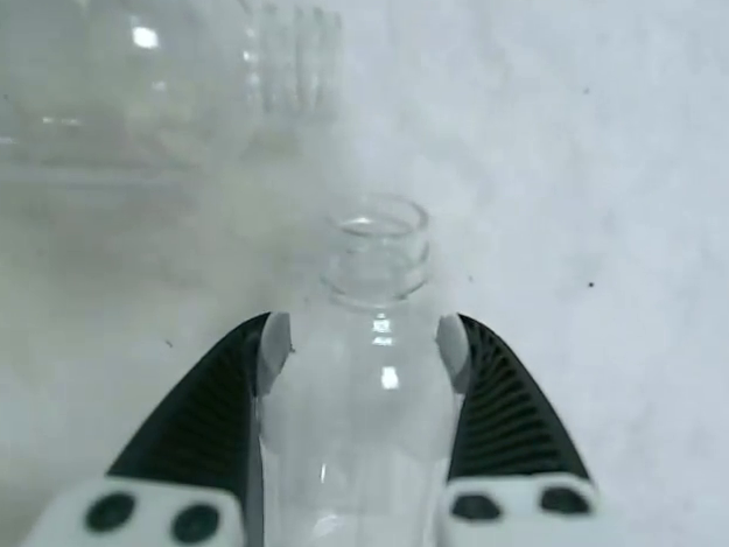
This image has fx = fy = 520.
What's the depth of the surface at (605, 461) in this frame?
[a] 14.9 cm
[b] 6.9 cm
[a] 14.9 cm

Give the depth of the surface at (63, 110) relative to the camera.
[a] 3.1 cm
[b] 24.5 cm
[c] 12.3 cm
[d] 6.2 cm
[c] 12.3 cm

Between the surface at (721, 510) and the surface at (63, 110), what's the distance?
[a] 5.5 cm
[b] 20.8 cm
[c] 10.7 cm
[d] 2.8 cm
[b] 20.8 cm

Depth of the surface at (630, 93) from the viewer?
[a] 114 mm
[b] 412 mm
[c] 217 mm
[a] 114 mm

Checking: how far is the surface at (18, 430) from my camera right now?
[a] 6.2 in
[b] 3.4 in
[a] 6.2 in

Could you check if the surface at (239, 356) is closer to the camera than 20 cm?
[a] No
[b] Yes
[b] Yes

